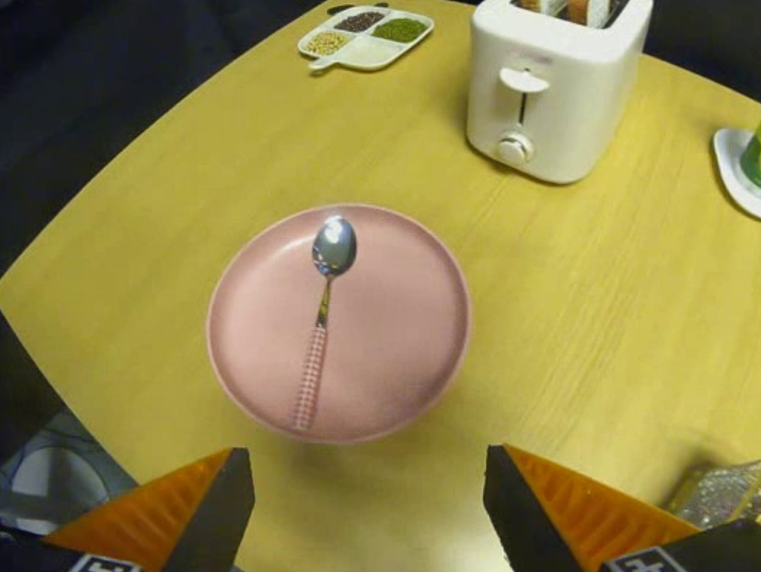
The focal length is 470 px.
A vertical line starts at the photo's centre and slides sideways. To cross the white toaster before reaching a side edge, which way should it slide, left or right?
Answer: right
Of two statements, 'the white toaster is left of the centre' and 'the white toaster is right of the centre', which is true, the first or the second?
Answer: the second
